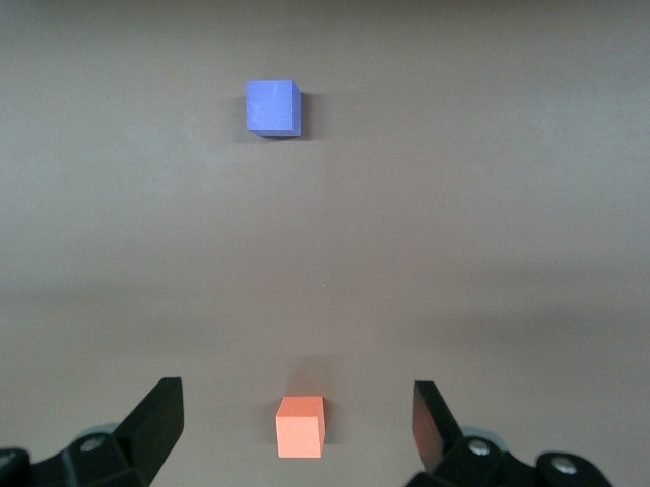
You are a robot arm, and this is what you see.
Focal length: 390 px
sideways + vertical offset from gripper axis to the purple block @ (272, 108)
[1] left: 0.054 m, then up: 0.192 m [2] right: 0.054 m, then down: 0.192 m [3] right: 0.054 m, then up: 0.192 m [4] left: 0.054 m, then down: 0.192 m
1
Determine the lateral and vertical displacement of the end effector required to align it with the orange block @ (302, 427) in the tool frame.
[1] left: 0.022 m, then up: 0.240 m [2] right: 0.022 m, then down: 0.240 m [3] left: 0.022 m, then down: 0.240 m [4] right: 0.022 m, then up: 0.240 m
3
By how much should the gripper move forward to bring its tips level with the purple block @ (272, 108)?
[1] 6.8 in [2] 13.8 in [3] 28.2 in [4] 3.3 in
2
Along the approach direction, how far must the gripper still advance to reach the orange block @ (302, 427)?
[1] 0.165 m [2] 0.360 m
2
